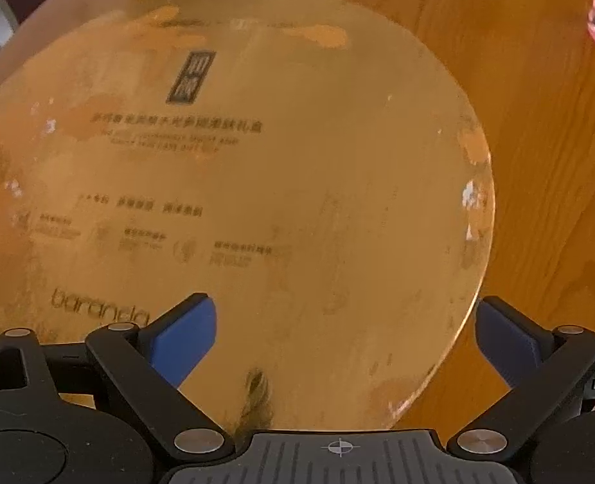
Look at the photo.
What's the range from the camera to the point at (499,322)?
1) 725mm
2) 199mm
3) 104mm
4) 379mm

3

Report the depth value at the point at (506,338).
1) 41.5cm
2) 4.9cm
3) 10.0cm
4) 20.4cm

3

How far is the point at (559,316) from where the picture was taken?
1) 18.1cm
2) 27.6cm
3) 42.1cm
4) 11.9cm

2

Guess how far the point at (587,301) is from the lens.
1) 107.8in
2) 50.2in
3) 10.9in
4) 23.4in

3

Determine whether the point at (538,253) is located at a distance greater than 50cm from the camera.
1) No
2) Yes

1

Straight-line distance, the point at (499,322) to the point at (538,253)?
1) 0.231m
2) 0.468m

1

